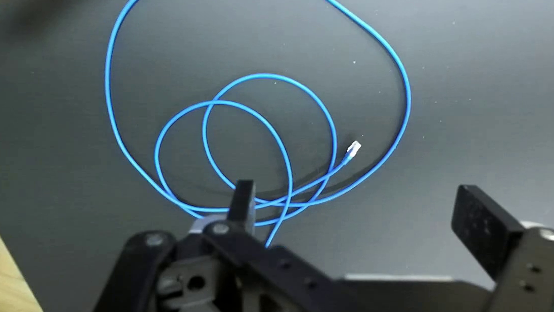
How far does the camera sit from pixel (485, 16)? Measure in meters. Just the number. 0.508
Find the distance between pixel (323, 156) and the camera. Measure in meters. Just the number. 0.603
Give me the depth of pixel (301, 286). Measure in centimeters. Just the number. 8.4
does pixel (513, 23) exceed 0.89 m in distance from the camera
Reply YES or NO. NO
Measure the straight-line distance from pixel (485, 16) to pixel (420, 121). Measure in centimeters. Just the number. 16.7
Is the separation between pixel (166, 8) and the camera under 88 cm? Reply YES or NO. YES
